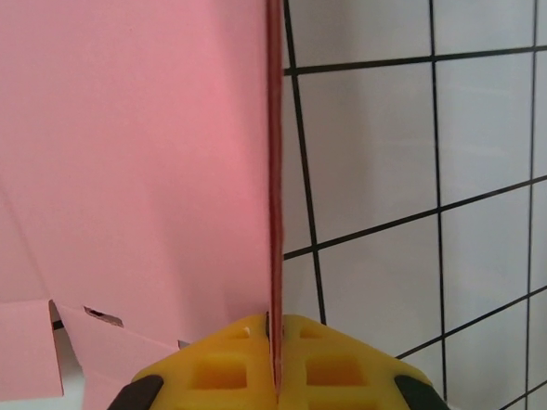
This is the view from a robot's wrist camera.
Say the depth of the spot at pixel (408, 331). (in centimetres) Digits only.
26.1
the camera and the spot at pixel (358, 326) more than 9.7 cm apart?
yes
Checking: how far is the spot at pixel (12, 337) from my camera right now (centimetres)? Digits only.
15.5
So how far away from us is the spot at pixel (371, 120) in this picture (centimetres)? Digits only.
21.9
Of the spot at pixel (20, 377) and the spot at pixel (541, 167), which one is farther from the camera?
spot at pixel (541, 167)
